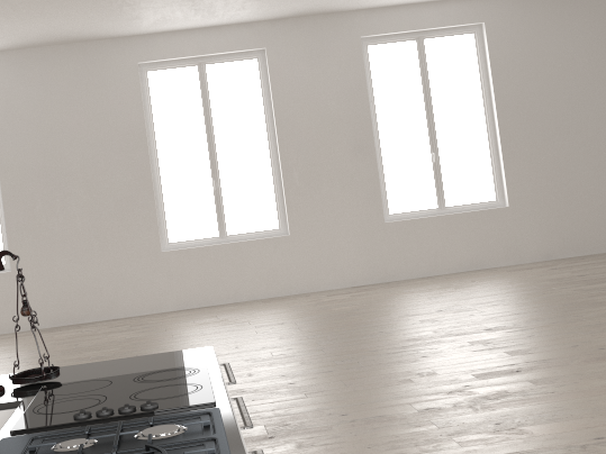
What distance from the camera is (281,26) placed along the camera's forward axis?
45.1ft

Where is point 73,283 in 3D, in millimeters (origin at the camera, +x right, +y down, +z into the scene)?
(-3125, 773, 13416)

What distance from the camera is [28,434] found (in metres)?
2.34

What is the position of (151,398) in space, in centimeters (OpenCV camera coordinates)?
(-40, 45, 261)

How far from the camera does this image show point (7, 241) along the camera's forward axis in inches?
528

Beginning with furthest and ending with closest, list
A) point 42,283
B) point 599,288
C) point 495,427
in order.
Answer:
point 42,283, point 599,288, point 495,427

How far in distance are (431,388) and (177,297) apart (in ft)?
24.4

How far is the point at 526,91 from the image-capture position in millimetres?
14216

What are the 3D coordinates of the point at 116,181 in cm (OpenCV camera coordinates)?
(-256, -62, 1346)

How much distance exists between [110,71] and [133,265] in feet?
8.81

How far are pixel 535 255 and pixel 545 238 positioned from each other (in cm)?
28

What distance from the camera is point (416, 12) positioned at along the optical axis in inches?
550

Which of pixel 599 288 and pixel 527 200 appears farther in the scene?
pixel 527 200

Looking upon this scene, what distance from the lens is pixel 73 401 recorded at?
2693 millimetres

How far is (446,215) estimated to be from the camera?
14091 mm

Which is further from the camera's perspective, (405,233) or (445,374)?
(405,233)

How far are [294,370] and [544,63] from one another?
316 inches

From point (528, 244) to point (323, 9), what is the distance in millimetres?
4389

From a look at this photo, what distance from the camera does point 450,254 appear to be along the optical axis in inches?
555

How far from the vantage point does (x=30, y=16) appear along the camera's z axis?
11.3 metres

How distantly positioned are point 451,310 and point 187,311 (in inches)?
169

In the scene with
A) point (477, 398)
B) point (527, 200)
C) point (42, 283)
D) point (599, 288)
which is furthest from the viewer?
point (527, 200)
